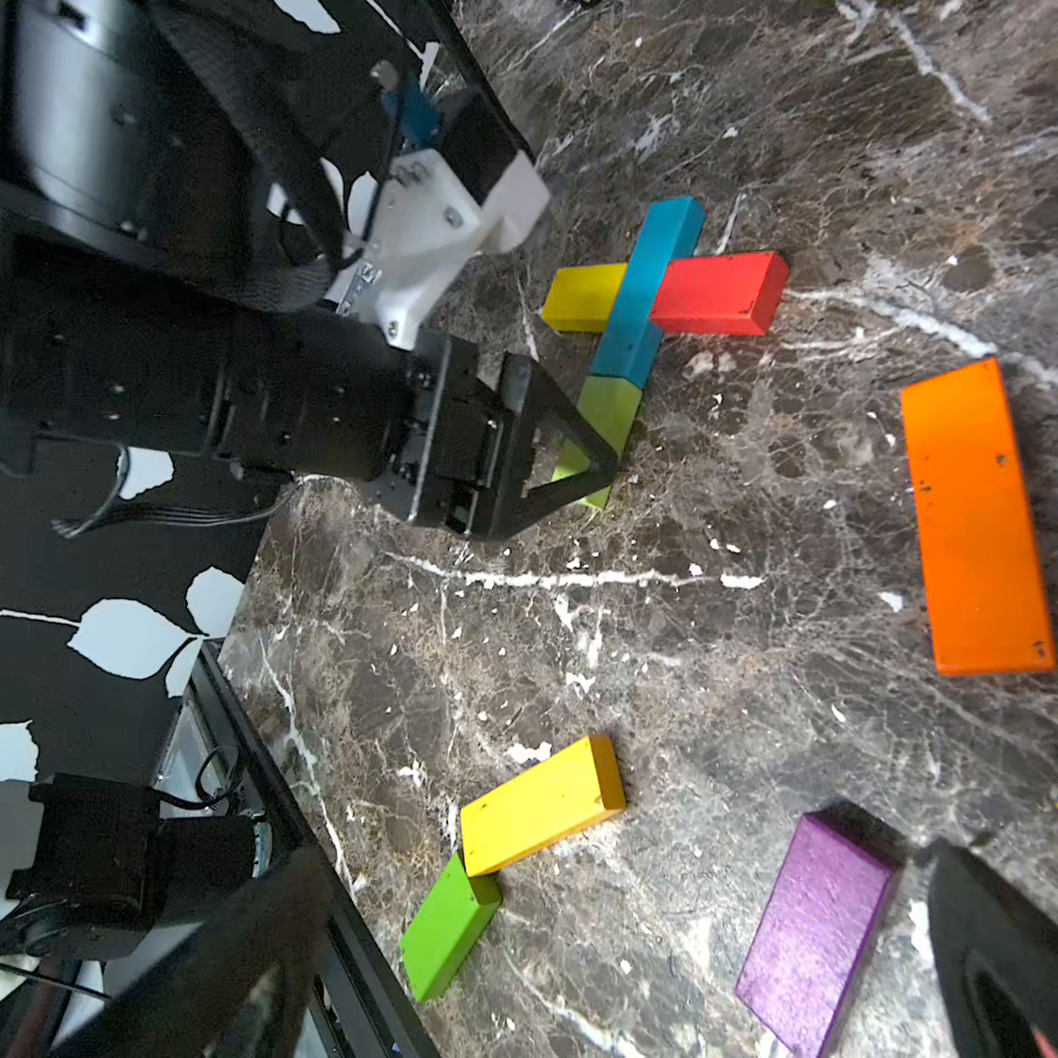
Prompt: Measure the orange block at (975, 520) to the purple block at (817, 928), straight line. (in centimeters)
Response: About 12.3 cm

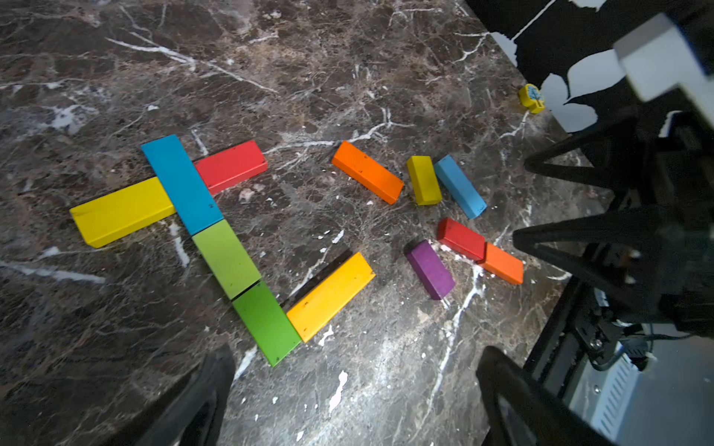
Prompt: Measure the short orange bar at (502, 264) to the light blue bar at (459, 186), straight line. (in centimeters)
Response: About 10.9 cm

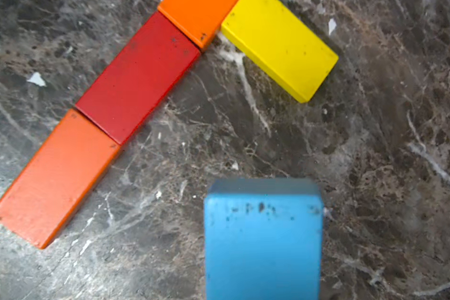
Prompt: Measure the blue block at (263, 252) to the yellow block at (278, 39), straight line. (in centimeters)
Response: About 12.0 cm

